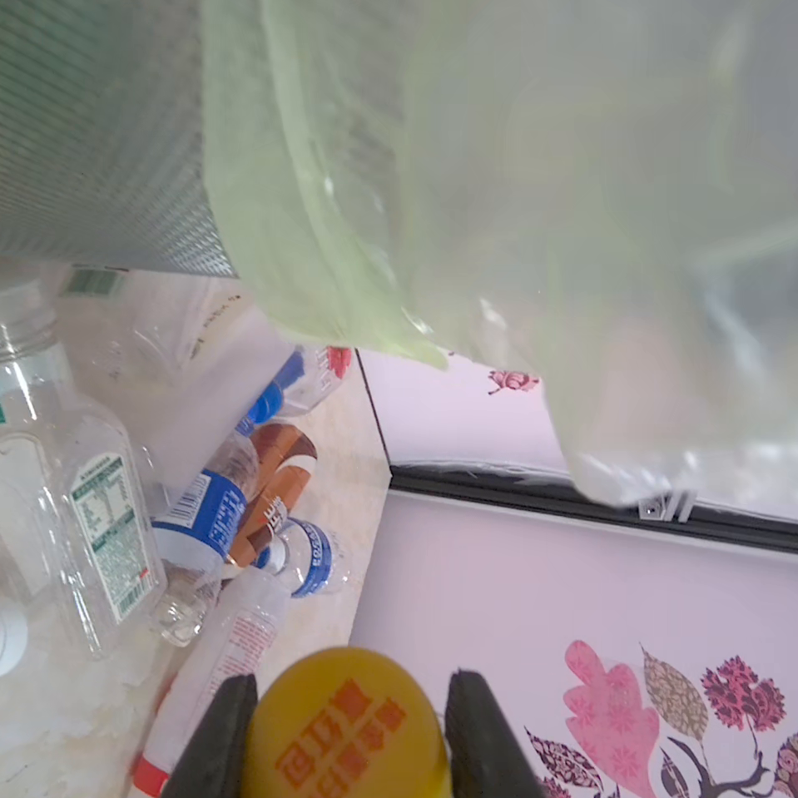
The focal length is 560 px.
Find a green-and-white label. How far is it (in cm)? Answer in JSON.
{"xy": [119, 536], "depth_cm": 25.9}
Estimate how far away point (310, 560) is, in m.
0.471
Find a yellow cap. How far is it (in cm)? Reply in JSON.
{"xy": [344, 760], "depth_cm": 7.4}
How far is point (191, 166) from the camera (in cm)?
10.5
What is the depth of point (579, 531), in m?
0.858
